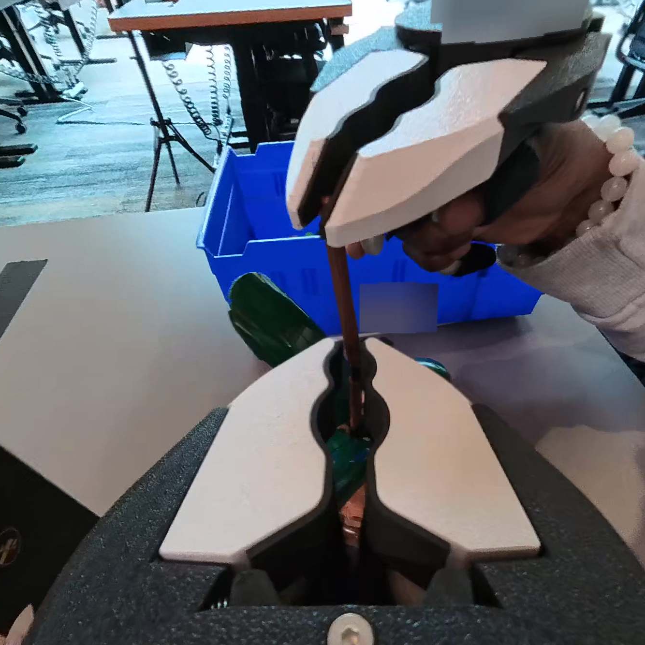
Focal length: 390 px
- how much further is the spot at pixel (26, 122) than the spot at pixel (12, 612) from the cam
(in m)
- 3.101 meters
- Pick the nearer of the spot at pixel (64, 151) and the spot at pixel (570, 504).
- the spot at pixel (570, 504)
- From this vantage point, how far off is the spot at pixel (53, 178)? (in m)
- 2.504 meters
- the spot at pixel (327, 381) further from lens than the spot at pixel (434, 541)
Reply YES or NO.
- YES
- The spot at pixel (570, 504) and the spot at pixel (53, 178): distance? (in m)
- 3.014 meters
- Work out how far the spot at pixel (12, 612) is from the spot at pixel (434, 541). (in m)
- 0.159 meters
